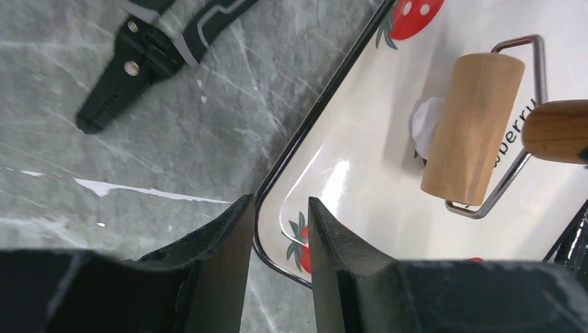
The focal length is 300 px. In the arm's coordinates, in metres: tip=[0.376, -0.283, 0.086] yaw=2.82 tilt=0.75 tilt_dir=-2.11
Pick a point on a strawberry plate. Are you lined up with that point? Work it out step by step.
Strawberry plate: pixel (360, 191)
Where the gripper would land if lowered straight down: (266, 177)
Offset right in the image ≈ 0.075 m
Offset up in the image ≈ -0.013 m
Image right, in the arm's axes = (cos(yaw), sin(yaw)) = (cos(2.82), sin(2.82)) = (-0.949, 0.316)
Image up, in the arm's axes = (-sin(yaw), cos(yaw)) = (-0.316, -0.949)
Move = offset right × image right + offset up × image up = 0.075 × (-0.949, 0.316) + (-0.013) × (-0.316, -0.949) = (-0.067, 0.036) m
Target = tip + move = (0.376, -0.283) + (-0.067, 0.036) = (0.309, -0.247) m
Length of the move = √((-0.067)² + 0.036²) = 0.076 m
Lined up (within 0.02 m)? 0.076 ≥ 0.02, so no
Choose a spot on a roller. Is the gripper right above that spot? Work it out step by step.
Roller: pixel (472, 129)
Where the gripper would land if lowered straight down: (266, 177)
Offset right in the image ≈ 0.130 m
Offset up in the image ≈ 0.037 m
Image right, in the arm's axes = (cos(yaw), sin(yaw)) = (cos(2.82), sin(2.82)) = (-0.949, 0.316)
Image up, in the arm's axes = (-sin(yaw), cos(yaw)) = (-0.316, -0.949)
Move = offset right × image right + offset up × image up = 0.130 × (-0.949, 0.316) + 0.037 × (-0.316, -0.949) = (-0.135, 0.006) m
Target = tip + move = (0.376, -0.283) + (-0.135, 0.006) = (0.241, -0.277) m
Length of the move = √((-0.135)² + 0.006²) = 0.135 m
Lined up (within 0.02 m)? 0.135 ≥ 0.02, so no
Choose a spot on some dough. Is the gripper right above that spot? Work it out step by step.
Dough: pixel (424, 119)
Where the gripper would land if lowered straight down: (266, 177)
Offset right in the image ≈ 0.125 m
Offset up in the image ≈ 0.043 m
Image right, in the arm's axes = (cos(yaw), sin(yaw)) = (cos(2.82), sin(2.82)) = (-0.949, 0.316)
Image up, in the arm's axes = (-sin(yaw), cos(yaw)) = (-0.316, -0.949)
Move = offset right × image right + offset up × image up = 0.125 × (-0.949, 0.316) + 0.043 × (-0.316, -0.949) = (-0.132, -0.001) m
Target = tip + move = (0.376, -0.283) + (-0.132, -0.001) = (0.244, -0.284) m
Length of the move = √((-0.132)² + (-0.001)²) = 0.132 m
Lined up (within 0.02 m)? 0.132 ≥ 0.02, so no
